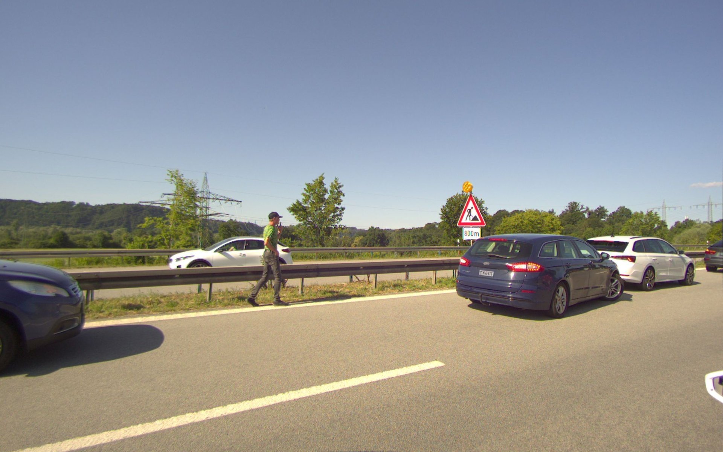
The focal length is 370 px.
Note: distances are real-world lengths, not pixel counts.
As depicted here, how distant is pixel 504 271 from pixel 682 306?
442 centimetres

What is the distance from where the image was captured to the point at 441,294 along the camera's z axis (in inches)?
333

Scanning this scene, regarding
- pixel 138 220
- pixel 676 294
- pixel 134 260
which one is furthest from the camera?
pixel 138 220

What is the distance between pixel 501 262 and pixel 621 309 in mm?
2867

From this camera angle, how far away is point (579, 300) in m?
8.20

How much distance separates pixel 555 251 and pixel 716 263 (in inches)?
588

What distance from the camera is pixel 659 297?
341 inches

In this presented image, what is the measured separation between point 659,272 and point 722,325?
5.33 m

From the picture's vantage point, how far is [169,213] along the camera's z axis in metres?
21.8

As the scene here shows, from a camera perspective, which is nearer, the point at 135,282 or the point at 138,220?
the point at 135,282

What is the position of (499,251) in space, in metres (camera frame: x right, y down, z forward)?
(2.42, 0.40, 6.61)

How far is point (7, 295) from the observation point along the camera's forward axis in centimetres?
365

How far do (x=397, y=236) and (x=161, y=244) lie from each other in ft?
55.1

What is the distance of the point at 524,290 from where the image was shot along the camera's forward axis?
6.29m

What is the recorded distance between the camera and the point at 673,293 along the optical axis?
362 inches

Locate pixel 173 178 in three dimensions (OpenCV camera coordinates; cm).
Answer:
(-1205, -306, 2335)

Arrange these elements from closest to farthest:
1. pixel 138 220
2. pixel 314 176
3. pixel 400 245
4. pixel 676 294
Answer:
pixel 676 294 < pixel 138 220 < pixel 400 245 < pixel 314 176

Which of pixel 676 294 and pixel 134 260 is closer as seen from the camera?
pixel 676 294

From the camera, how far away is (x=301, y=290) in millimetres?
8535

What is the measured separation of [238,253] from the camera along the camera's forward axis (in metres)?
13.4

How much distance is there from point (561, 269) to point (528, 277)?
3.24ft

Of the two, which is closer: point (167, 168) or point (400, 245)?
point (167, 168)

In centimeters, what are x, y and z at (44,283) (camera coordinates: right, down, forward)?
(-349, 58, 404)
